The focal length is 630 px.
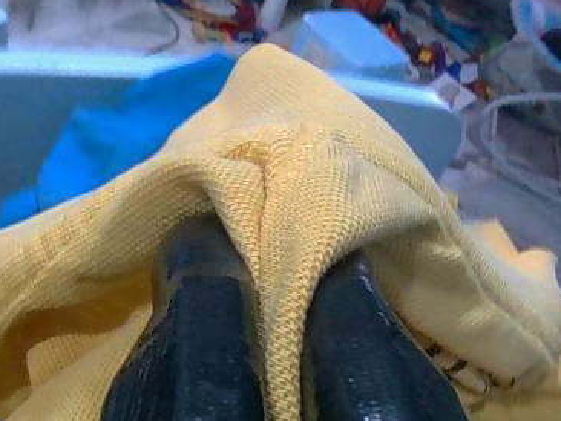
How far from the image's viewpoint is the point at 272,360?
6.7 centimetres

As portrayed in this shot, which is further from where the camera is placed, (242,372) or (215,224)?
(215,224)

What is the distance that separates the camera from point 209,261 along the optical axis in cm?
7.1

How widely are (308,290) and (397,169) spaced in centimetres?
4.5

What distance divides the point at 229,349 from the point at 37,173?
12.20 inches

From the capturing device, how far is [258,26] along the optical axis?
73.43 inches

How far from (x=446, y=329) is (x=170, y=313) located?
2.88 inches

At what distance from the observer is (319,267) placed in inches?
2.78

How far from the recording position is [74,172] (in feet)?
0.947

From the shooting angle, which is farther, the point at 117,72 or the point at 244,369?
the point at 117,72

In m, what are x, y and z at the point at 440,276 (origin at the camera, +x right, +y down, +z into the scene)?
(0.027, 0.011, 0.110)

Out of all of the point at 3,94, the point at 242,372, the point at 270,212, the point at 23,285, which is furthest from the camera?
the point at 3,94

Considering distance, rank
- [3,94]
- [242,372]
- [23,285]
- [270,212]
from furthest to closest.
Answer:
1. [3,94]
2. [23,285]
3. [270,212]
4. [242,372]

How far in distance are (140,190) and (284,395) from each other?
1.62 inches

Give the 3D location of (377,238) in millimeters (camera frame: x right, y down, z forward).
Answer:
(12, 4, 81)

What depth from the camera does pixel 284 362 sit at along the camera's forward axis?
0.067m

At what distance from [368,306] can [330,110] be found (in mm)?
65

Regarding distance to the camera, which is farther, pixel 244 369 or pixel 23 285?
pixel 23 285

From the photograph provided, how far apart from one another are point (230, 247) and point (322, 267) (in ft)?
0.042

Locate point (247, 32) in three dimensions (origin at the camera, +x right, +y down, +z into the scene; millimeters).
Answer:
(-99, -521, 1820)

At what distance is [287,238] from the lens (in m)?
0.075

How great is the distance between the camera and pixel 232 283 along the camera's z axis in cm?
6.6

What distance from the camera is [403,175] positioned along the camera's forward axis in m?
0.107
